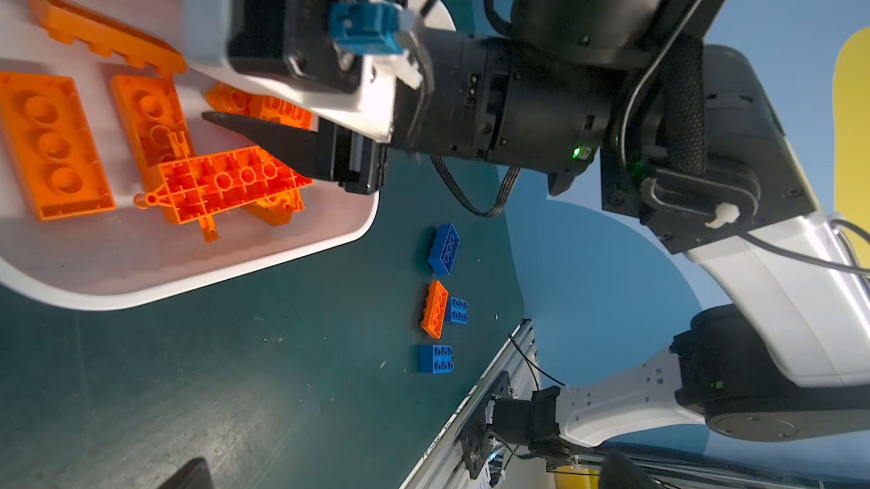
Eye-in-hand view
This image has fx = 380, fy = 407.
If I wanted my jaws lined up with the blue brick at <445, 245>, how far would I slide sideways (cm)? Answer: right by 6.1 centimeters
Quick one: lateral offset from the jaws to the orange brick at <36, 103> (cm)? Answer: left by 17.2 centimeters
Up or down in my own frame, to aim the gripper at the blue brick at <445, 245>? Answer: down
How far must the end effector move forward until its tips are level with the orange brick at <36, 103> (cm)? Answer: approximately 13.3 centimeters
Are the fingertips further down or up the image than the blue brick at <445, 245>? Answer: down
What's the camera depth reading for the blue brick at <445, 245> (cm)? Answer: approximately 51.3 centimeters
